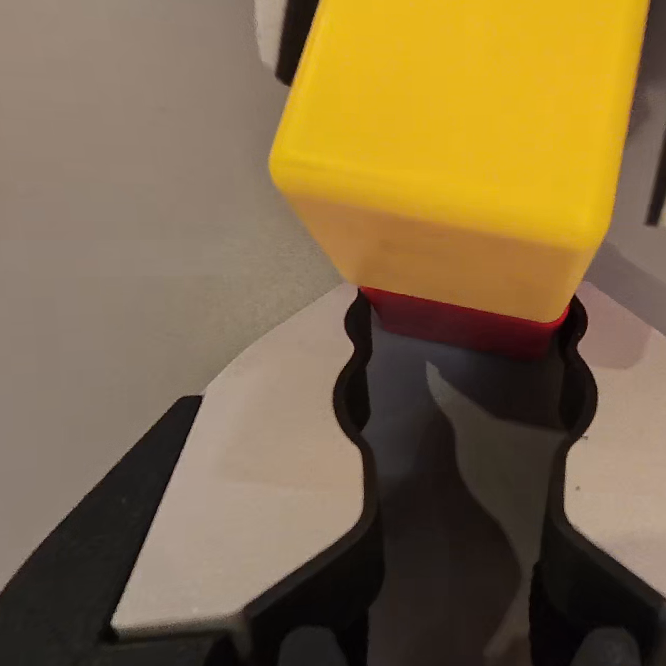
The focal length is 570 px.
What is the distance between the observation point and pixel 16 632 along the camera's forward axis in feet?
0.230

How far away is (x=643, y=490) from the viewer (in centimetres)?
6.8

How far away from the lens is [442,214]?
0.065 m

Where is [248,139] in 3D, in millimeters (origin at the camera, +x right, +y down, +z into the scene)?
(-19, -55, 172)

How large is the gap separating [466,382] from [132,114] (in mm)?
123

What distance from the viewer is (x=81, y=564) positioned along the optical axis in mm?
76

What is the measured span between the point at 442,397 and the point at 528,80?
9.0 cm

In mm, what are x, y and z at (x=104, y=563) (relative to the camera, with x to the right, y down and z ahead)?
(-24, 27, 75)

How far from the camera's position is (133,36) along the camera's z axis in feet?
0.619

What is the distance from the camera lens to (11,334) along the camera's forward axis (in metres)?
0.174

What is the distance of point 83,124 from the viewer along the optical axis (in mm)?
185

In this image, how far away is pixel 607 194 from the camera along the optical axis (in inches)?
2.38

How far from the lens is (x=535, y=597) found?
125mm

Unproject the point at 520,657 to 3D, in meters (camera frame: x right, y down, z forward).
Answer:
(0.044, 0.074, 0.124)
